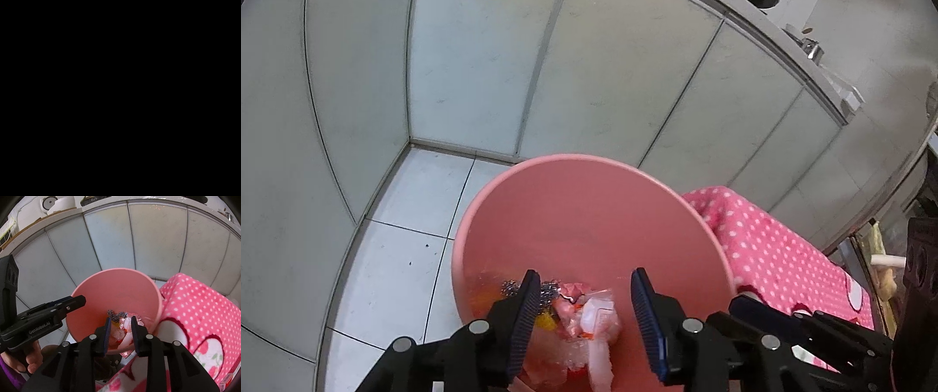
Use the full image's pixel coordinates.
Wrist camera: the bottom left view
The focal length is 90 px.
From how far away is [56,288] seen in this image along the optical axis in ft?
1.651

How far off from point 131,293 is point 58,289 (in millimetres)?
508

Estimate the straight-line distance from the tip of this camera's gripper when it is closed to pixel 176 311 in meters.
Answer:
0.107

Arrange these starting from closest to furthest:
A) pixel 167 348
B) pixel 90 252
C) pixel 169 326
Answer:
pixel 167 348 → pixel 169 326 → pixel 90 252

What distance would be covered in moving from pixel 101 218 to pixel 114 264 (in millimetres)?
456

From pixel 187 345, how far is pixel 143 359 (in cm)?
8.2

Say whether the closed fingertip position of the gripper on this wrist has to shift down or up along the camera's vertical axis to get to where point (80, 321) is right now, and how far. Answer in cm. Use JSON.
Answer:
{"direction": "down", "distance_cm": 3.4}

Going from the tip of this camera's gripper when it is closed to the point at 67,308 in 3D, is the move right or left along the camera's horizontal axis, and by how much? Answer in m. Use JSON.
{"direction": "left", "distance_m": 0.074}

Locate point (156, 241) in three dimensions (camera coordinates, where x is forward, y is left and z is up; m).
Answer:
(0.543, -0.254, 0.383)

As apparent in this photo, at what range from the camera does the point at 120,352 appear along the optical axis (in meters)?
0.128

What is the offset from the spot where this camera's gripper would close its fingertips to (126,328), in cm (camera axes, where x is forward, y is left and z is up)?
(16.1, -1.7, -7.3)

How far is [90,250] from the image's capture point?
73.8cm

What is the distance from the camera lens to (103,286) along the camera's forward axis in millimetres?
288

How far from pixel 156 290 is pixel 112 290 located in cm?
15.8

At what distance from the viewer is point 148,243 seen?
1.912 feet

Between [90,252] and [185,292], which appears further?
[90,252]

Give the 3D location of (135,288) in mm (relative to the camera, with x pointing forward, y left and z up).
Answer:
(267, -44, 19)

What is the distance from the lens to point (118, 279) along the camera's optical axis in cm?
27.9

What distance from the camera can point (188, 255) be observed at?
0.505 meters

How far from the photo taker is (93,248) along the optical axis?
761 millimetres

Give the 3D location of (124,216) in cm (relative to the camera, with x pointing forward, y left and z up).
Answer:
(45.9, -2.8, 53.9)

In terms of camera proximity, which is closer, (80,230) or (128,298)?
(128,298)

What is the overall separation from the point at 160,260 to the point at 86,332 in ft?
2.314

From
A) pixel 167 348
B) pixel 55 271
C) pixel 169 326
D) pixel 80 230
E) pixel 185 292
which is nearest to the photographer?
pixel 167 348

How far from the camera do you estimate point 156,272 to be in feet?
2.488

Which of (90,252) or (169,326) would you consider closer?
(169,326)

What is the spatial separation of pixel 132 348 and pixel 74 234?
0.753m
